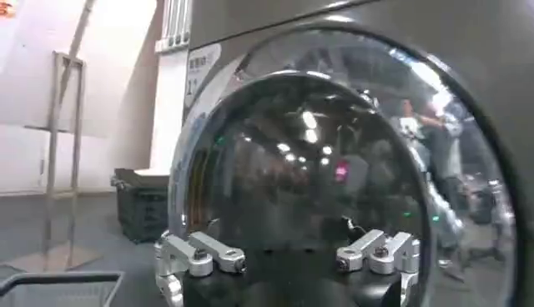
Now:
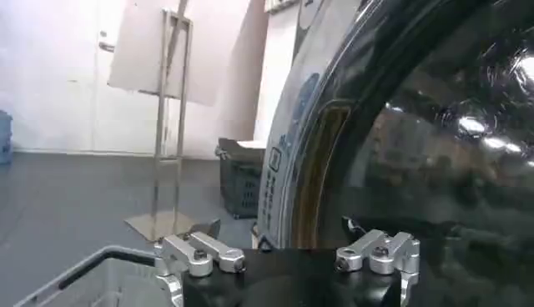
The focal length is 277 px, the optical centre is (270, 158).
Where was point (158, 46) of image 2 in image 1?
[48, 84]
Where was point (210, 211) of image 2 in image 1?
[109, 240]
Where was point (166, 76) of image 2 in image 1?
[58, 112]
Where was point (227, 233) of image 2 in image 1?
[129, 257]
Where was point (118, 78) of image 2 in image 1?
[3, 114]
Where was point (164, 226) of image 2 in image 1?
[58, 262]
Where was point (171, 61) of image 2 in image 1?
[63, 98]
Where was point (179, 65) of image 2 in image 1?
[72, 101]
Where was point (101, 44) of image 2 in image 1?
out of view
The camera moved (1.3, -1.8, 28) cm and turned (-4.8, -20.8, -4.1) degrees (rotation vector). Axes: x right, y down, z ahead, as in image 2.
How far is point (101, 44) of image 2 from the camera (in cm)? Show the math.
Match in image 1: out of view, so can't triangulate
Depth ~ 261.9 cm
